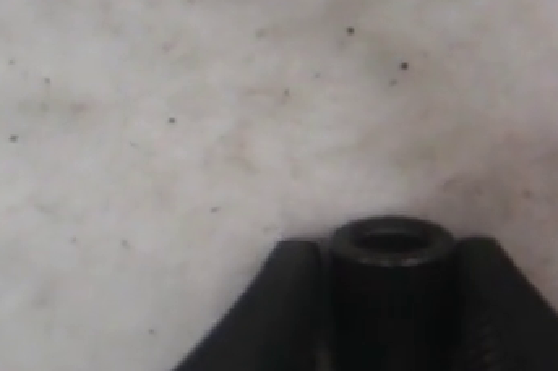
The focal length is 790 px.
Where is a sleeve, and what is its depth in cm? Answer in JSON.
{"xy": [391, 363], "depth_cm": 10.7}
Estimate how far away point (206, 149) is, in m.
0.118
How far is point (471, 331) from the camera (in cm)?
10.4
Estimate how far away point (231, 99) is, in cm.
11.6
